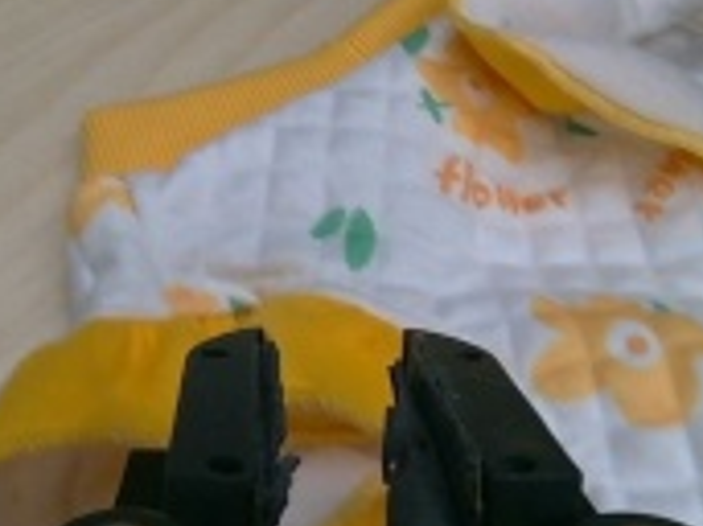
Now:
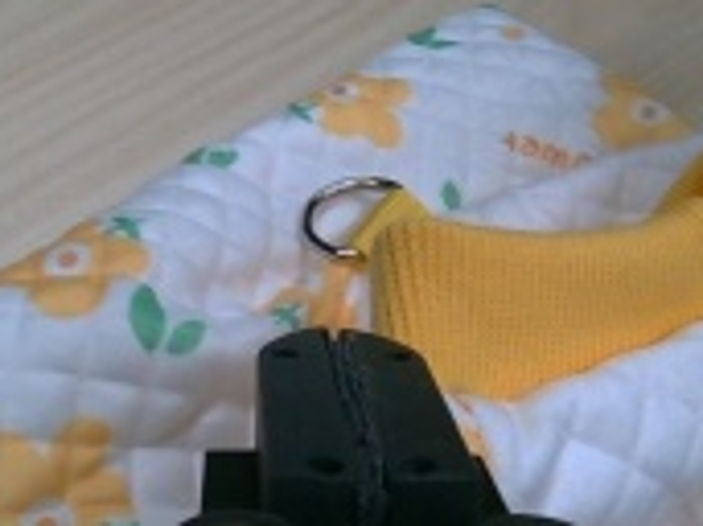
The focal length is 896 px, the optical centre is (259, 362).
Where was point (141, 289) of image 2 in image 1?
moved
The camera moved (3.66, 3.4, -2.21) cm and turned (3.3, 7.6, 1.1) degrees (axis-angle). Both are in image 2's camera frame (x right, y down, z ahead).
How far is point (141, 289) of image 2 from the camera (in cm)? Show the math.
In image 1: it moved, so can't triangulate
Depth by eye: about 15.2 cm
